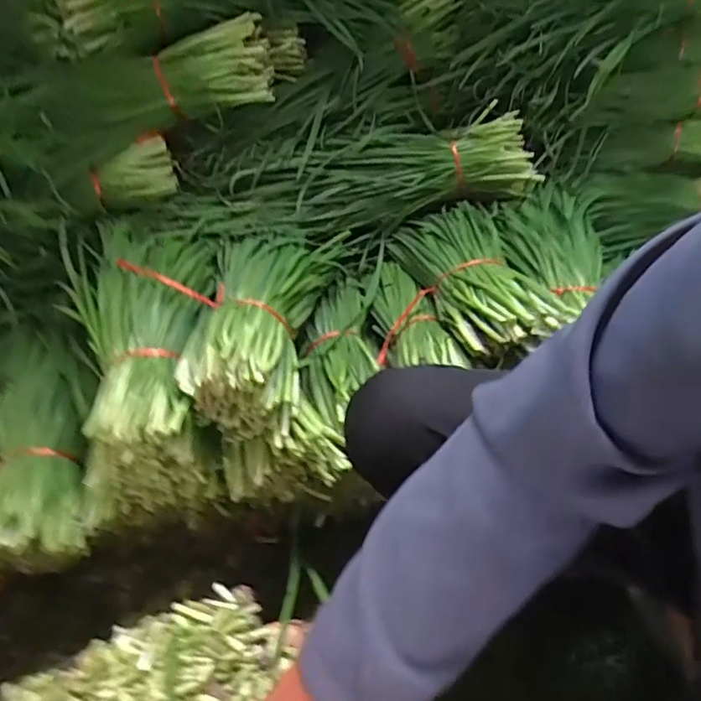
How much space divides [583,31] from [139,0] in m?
0.649

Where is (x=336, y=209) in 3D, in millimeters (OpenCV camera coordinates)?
(-19, -191, 745)

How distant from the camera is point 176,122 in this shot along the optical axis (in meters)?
0.743

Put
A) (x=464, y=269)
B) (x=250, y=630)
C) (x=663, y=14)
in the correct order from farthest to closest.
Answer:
(x=663, y=14)
(x=464, y=269)
(x=250, y=630)

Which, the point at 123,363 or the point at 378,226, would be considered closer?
the point at 123,363

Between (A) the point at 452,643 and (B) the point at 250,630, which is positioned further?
(B) the point at 250,630

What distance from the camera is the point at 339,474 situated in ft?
1.882

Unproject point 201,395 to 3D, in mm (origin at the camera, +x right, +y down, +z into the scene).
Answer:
(-140, 42, 517)

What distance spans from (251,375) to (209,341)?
0.061 meters

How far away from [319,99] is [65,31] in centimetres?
35.6

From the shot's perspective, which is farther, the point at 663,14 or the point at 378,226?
the point at 663,14

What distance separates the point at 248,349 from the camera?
20.67 inches

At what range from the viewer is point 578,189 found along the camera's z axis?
0.891m

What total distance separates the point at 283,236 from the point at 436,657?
1.646 feet

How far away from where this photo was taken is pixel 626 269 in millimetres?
287

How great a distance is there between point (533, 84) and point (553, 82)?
0.036 m

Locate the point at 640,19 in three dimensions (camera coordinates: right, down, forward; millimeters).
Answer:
(474, -541, 901)

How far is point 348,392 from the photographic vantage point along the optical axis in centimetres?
58.7

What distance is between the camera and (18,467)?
0.617 meters

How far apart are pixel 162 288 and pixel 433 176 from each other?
16.13 inches

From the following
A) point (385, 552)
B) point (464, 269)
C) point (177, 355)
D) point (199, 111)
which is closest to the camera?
point (385, 552)

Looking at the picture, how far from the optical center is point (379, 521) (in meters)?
0.337

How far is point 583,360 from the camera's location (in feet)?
0.913
